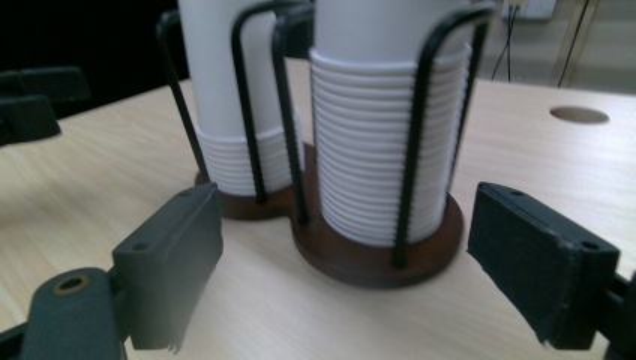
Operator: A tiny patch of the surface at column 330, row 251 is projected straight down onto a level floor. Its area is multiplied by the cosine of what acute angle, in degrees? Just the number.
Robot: 2
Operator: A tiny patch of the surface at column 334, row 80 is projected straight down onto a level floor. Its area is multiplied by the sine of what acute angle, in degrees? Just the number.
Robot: 1
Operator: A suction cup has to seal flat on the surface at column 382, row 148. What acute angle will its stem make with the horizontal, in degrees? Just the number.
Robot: 1
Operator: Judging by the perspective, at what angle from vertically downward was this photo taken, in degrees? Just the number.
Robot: 57
